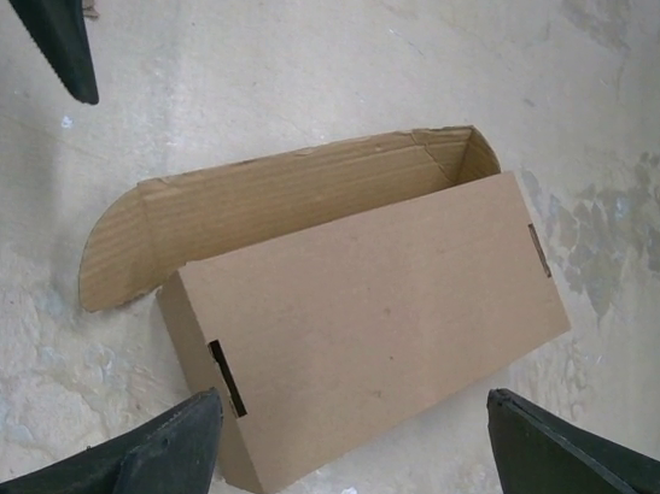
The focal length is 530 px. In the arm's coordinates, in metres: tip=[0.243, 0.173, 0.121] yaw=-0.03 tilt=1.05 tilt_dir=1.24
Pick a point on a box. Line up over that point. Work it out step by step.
Box: pixel (343, 257)
Going straight down, the gripper lands at: (284, 386)
Offset right in the image ≈ 0.026 m
Offset up in the image ≈ 0.054 m
Image right, in the arm's axes = (cos(yaw), sin(yaw)) = (cos(-0.03), sin(-0.03)) = (1.000, -0.030)
Image up, in the arm's axes = (-sin(yaw), cos(yaw)) = (0.030, 1.000)
Move = offset right × image right + offset up × image up = 0.026 × (1.000, -0.030) + 0.054 × (0.030, 1.000) = (0.028, 0.053) m
Goal = tip + move = (0.243, 0.173) + (0.028, 0.053) = (0.271, 0.226) m
Length of the move = √(0.028² + 0.053²) = 0.060 m
Lined up to begin with (within 0.02 m)? 0.060 ≥ 0.02, so no
